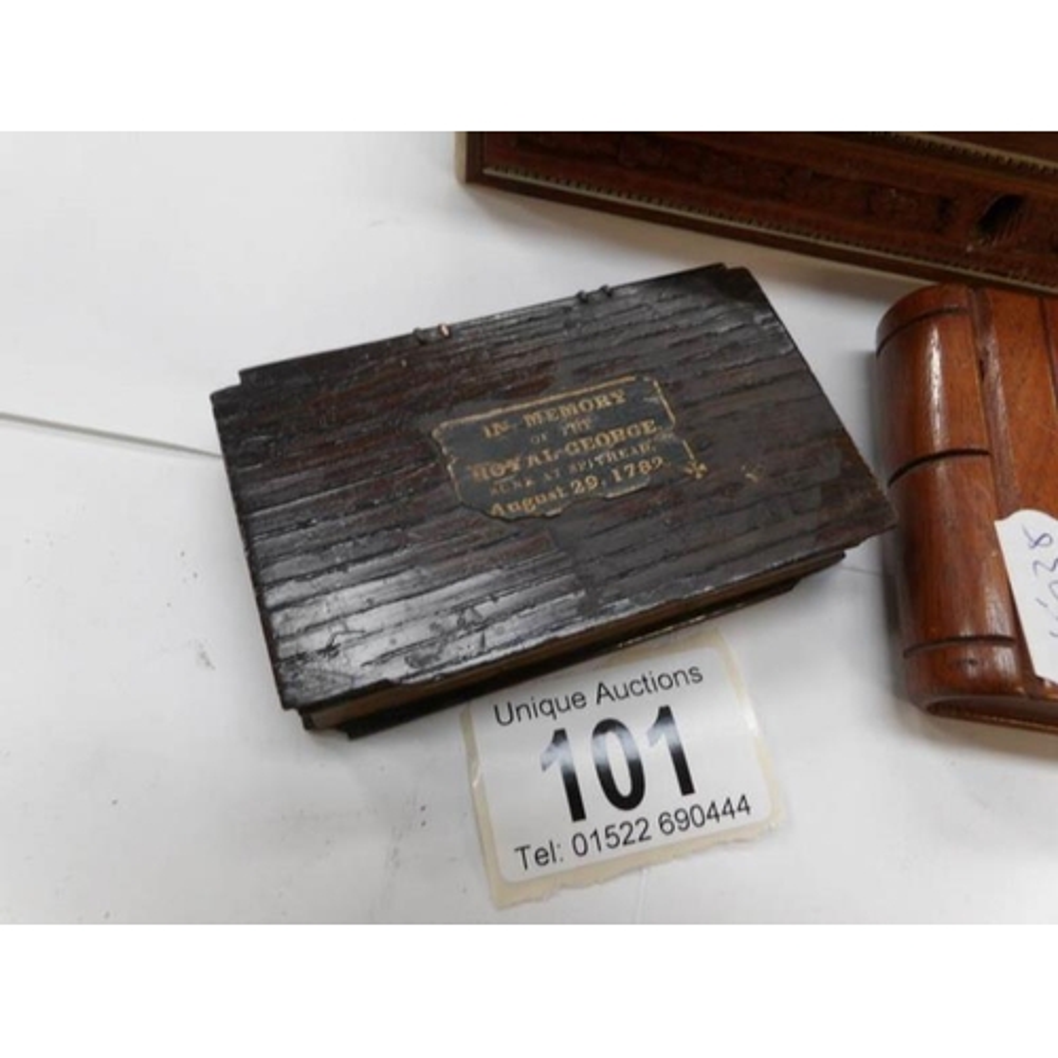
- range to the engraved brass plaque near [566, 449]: 21.9 cm
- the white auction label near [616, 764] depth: 22.1 cm
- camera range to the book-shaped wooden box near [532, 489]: 21.5 cm
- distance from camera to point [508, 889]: 21.4 cm
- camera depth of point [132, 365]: 24.5 cm
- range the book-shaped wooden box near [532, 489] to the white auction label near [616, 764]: 4.4 cm
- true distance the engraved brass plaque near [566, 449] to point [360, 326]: 5.5 cm
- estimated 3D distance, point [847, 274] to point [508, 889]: 13.1 cm
